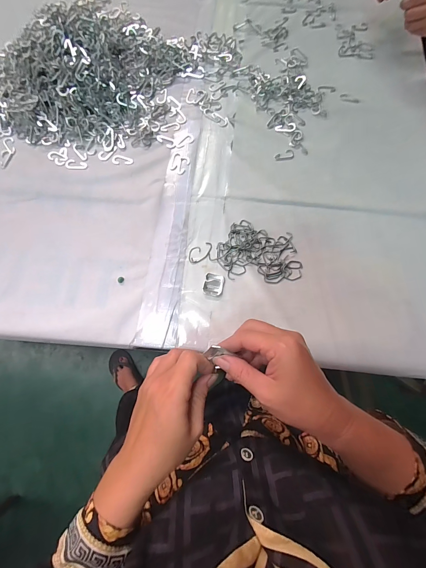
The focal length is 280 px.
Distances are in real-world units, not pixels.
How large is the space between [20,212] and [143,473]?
0.451 meters

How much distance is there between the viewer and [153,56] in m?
0.539

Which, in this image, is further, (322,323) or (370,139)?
(370,139)

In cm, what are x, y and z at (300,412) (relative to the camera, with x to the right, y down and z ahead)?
(7.1, 10.5, 22.4)

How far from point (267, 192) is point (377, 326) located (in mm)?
285

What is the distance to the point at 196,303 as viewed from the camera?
1.387ft

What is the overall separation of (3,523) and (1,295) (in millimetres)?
1125

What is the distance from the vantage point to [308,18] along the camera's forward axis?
0.611 metres

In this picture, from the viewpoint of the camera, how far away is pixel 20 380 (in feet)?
3.793

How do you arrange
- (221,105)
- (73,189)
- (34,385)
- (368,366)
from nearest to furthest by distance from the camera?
1. (368,366)
2. (73,189)
3. (221,105)
4. (34,385)

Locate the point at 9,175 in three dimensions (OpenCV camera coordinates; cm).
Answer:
(-35.8, -19.1, 48.5)

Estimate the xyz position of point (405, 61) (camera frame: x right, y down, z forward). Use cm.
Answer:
(39.8, -45.9, 56.8)

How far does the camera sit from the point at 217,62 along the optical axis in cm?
56.3

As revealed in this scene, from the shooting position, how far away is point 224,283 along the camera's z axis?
43.1 cm

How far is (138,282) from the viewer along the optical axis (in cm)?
43.2

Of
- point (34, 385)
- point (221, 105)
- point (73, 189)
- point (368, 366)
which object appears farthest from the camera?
point (34, 385)

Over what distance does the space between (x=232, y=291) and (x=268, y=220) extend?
0.140 meters

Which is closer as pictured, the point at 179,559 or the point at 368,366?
the point at 179,559

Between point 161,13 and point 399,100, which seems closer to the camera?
point 399,100

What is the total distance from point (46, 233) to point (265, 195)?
375 millimetres

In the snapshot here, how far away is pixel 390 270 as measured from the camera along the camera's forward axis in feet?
1.458

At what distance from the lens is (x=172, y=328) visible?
1.354 ft

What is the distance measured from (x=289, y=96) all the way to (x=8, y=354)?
1402 mm
